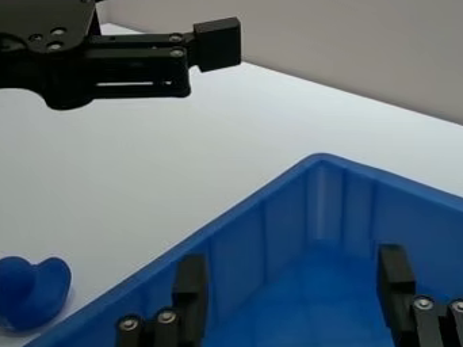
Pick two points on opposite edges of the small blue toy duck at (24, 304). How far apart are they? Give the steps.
True size ~ 4.7 cm
Opposite edges: (24, 333), (26, 259)
Size in pixels = sqrt((26 - 24)**2 + (333 - 259)**2) = 74 px
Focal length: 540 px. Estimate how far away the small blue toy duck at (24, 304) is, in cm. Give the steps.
Distance from the camera = focal length * true size / size in pixels = 540 * 4.7 / 74 = 34.3 cm
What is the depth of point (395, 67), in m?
0.623
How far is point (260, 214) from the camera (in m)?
0.341
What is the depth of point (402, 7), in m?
0.590
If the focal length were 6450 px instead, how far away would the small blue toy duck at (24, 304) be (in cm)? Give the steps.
Distance from the camera = focal length * true size / size in pixels = 6450 * 4.7 / 74 = 409.7 cm
